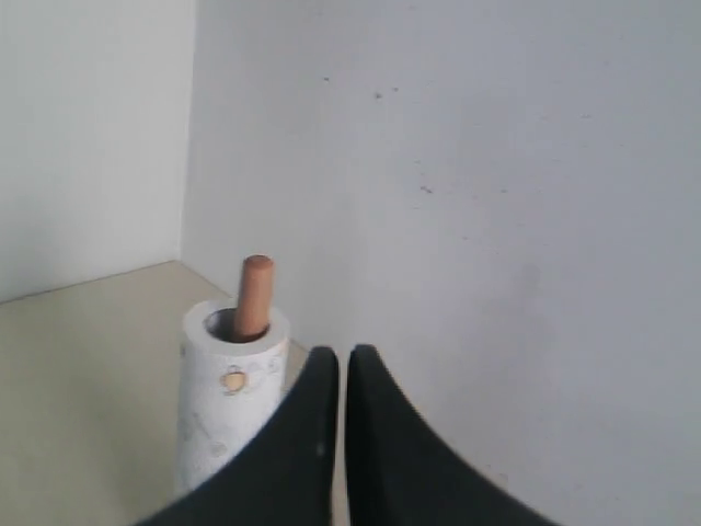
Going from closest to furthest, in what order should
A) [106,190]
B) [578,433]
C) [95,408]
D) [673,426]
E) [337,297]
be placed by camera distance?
[673,426] < [578,433] < [95,408] < [337,297] < [106,190]

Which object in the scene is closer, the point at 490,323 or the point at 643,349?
the point at 643,349

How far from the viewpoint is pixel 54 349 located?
804mm

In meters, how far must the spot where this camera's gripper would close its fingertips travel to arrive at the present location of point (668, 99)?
0.468

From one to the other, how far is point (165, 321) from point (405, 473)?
2.968ft

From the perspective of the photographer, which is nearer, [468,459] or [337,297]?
[468,459]

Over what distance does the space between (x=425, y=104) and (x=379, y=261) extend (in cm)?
22.0

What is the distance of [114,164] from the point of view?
91.2 cm

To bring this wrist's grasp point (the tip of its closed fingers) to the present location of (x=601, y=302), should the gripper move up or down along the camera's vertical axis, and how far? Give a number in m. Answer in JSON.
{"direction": "down", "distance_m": 0.031}

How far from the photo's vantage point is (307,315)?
873 mm

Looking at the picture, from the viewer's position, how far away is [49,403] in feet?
2.278

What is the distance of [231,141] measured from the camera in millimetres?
917

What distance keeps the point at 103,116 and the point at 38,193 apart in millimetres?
155

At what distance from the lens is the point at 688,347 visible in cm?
49.8

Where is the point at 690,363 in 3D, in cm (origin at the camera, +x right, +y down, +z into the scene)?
(31.3, 11.3, 49.9)

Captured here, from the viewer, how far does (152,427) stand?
2.226 ft

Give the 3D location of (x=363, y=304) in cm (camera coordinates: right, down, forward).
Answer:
(2.1, 9.2, 77.8)

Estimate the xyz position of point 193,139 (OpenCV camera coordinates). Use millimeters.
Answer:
(-286, -184, 996)

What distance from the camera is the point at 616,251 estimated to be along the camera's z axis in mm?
523

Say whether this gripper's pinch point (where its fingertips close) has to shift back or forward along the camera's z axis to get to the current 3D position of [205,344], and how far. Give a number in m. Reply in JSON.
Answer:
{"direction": "forward", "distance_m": 0.284}

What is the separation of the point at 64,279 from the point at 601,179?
848 millimetres

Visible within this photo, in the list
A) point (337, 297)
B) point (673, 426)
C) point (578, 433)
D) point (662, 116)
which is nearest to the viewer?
point (662, 116)

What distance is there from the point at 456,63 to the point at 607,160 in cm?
19.4

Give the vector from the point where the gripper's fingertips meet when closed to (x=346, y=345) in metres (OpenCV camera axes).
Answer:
(-0.003, 0.129, 0.702)

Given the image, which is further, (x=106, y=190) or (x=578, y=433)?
(x=106, y=190)

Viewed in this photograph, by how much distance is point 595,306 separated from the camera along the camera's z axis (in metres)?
0.549

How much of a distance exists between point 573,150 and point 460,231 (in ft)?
0.519
